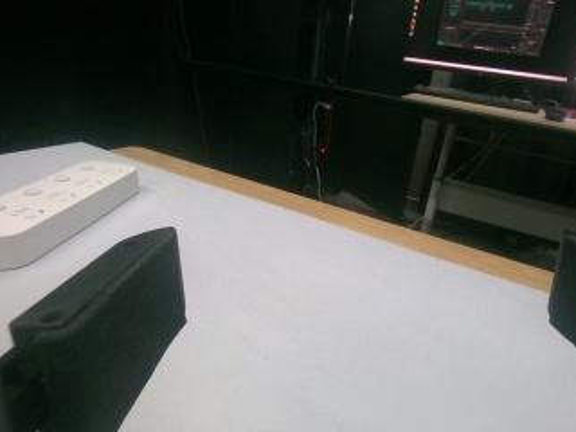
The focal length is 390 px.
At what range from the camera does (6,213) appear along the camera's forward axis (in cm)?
36.7

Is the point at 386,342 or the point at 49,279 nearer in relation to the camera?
the point at 386,342

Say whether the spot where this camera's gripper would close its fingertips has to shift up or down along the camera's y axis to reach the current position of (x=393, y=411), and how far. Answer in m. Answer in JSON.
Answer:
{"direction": "down", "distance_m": 0.114}

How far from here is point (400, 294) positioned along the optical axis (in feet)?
1.161

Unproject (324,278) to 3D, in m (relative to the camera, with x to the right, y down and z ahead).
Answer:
(0.036, 0.059, 0.369)

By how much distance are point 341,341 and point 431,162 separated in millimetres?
1987

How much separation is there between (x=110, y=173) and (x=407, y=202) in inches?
74.46

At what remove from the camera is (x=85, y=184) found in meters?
0.445

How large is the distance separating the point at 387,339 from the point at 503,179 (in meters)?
2.091

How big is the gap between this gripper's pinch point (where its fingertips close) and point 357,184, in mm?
2360

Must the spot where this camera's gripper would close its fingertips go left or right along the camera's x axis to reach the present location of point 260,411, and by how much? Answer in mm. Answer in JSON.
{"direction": "left", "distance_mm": 34}

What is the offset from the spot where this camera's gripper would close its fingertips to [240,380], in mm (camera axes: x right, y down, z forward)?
(-48, 98, 139)

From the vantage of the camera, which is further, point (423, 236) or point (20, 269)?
point (423, 236)

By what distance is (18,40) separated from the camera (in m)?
1.115

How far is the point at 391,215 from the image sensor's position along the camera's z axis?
230.6 centimetres

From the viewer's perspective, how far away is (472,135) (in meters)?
2.068

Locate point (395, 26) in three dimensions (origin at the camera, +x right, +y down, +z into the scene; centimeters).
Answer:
(55.7, -98.3, 197.3)

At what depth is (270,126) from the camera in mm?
1743

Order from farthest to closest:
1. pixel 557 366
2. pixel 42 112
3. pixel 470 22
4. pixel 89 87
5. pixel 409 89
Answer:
pixel 409 89, pixel 470 22, pixel 89 87, pixel 42 112, pixel 557 366

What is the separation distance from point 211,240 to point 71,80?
112.4cm

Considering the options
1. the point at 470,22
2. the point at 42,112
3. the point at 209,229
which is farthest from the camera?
the point at 470,22

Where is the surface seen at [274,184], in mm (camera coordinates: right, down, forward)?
(-58, -148, 1856)

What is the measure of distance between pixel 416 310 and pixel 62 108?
1302 millimetres

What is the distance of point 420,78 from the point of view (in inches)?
76.94

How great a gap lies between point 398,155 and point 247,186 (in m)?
1.730

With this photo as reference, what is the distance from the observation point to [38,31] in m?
1.149
